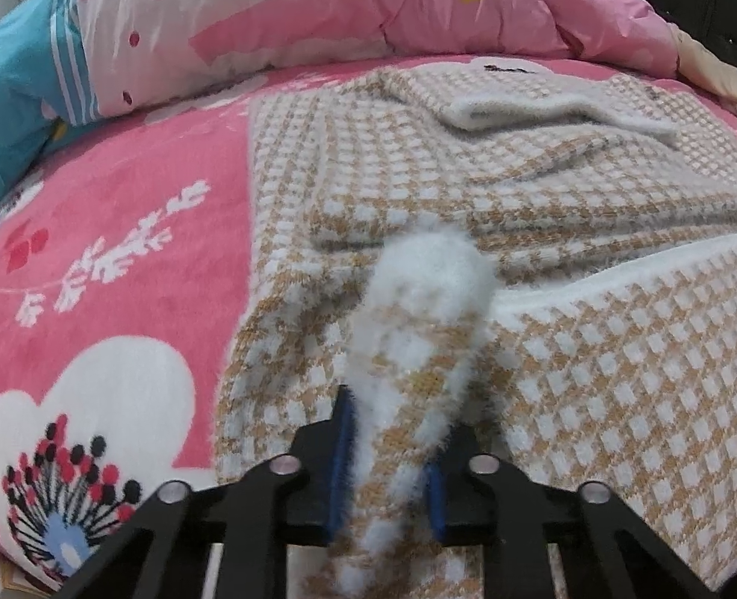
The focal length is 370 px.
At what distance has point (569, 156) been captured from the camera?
0.540 feet

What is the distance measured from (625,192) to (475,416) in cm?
13.3

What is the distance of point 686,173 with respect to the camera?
154 mm

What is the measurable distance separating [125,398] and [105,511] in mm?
55

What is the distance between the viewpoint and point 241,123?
0.32 m

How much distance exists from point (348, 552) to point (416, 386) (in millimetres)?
47

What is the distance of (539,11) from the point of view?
0.36m

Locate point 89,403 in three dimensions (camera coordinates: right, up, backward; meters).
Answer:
(-0.139, -0.050, -0.140)

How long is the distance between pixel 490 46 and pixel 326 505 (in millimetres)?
551

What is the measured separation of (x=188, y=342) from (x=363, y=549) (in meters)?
0.12

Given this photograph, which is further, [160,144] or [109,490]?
[160,144]

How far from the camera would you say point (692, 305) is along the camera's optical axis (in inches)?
4.29

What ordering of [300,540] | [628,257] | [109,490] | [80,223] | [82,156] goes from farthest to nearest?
[82,156] → [80,223] → [628,257] → [109,490] → [300,540]

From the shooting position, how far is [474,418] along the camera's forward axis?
0.357 feet

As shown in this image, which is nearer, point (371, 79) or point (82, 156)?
point (371, 79)

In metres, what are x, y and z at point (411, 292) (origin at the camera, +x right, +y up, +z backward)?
(0.011, 0.002, -0.093)

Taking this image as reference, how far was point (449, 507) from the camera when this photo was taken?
0.224 feet

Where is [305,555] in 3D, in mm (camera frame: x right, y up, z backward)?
(-17, -66, -78)

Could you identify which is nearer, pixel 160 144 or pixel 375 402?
pixel 375 402

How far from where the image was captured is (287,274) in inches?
5.53

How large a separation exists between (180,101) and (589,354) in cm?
58.0

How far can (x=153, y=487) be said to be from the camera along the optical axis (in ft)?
0.39

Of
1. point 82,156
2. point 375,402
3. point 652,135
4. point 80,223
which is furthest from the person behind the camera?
point 82,156
